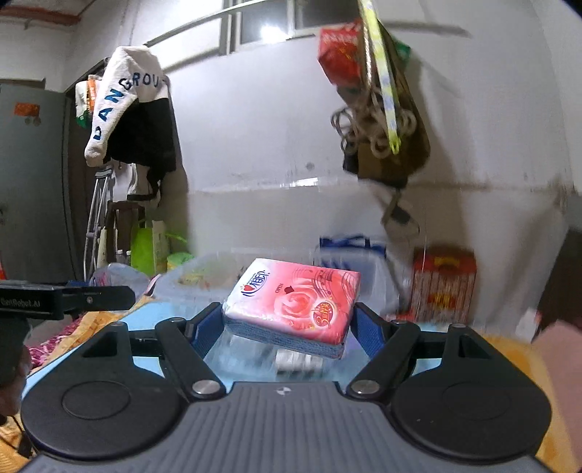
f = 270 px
is the spot at pixel (232, 54) nearer to camera compared to the pink tissue pack at pixel (295, 302) No.
Distance from the pink tissue pack at pixel (295, 302) to the spot at pixel (267, 162)? 103.3 centimetres.
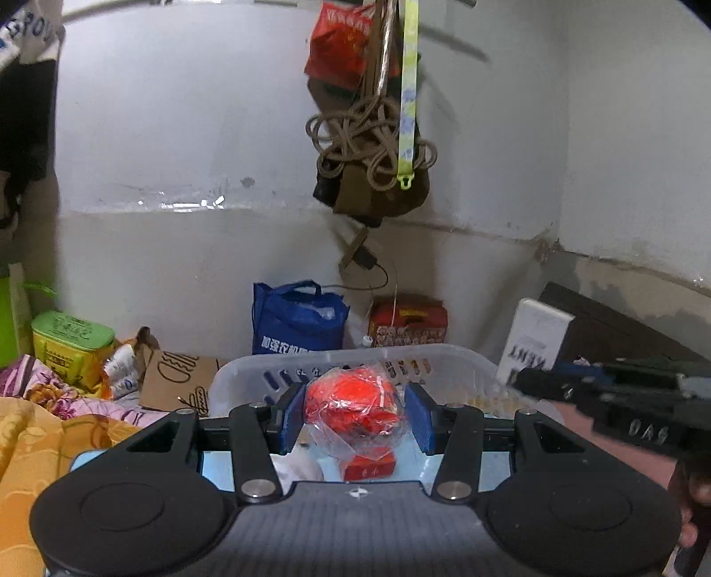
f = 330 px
is the red carton at pixel (409, 320) nearer to camera compared to the green tin at pixel (71, 342) No.
Distance from the green tin at pixel (71, 342) to the red carton at pixel (409, 320)? 103.1 centimetres.
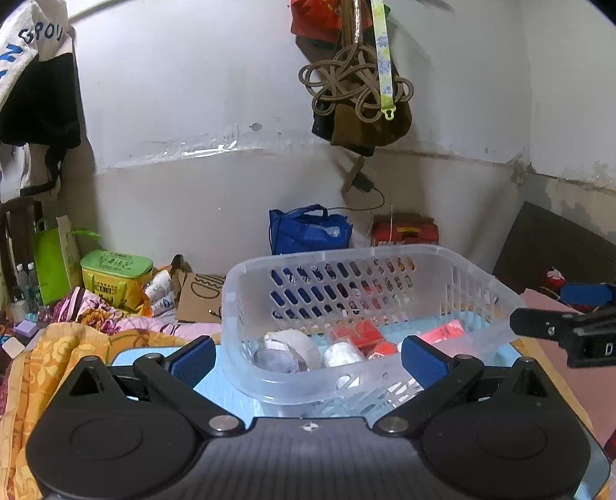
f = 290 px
is the spot at pixel (395, 81) nearer to camera compared to the spot at pixel (472, 138) Yes.
Distance from the spot at pixel (516, 249) to the spot at pixel (395, 81)? 91.4 centimetres.
